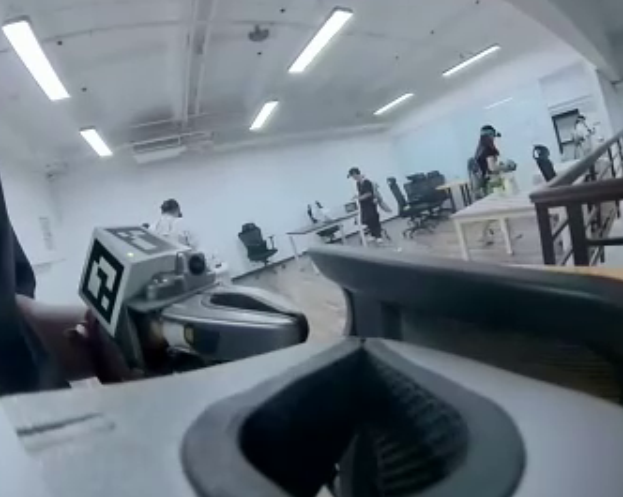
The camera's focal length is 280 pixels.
Depth comparison between the spot at pixel (513,152) and the spot at pixel (331,179): which is farther?
The spot at pixel (331,179).
In three-dimensional space, how far apart are the spot at pixel (211,0) and the spot at pixel (209,126)?
3.42m.
What is the depth value of the spot at pixel (516,256)?
2.75m.
Is the spot at pixel (456,59) nearer than 7m to the camera or not? (Y/N)
Y.
